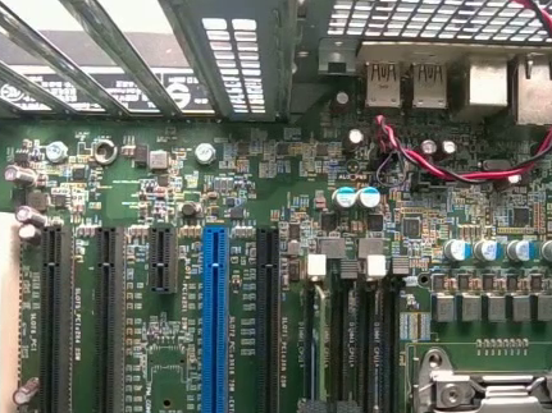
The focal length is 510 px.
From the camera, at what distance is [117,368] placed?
0.647 ft

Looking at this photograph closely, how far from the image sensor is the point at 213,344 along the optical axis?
0.19m

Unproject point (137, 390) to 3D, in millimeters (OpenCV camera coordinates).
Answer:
(-55, 73, 200)

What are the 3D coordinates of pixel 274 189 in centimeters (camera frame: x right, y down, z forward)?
(0.0, -0.7, 20.5)

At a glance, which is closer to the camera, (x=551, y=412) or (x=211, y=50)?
(x=211, y=50)

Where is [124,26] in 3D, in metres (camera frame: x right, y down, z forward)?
(-0.035, -0.042, 0.122)

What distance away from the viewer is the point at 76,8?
0.11 m

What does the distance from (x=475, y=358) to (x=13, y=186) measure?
0.20 meters

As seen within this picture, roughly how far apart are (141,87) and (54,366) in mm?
111

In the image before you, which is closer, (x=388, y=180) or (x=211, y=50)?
(x=211, y=50)

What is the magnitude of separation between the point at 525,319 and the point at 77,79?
0.19 meters

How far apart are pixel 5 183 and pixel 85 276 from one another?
49 millimetres

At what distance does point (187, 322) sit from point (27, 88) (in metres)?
0.10

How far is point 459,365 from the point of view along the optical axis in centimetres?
19.9

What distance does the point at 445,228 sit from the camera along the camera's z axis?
20.3cm

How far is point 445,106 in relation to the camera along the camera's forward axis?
7.51 inches

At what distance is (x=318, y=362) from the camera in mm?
196

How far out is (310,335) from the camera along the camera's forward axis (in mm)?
200

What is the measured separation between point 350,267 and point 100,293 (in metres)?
0.10

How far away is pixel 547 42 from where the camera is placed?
17.0cm
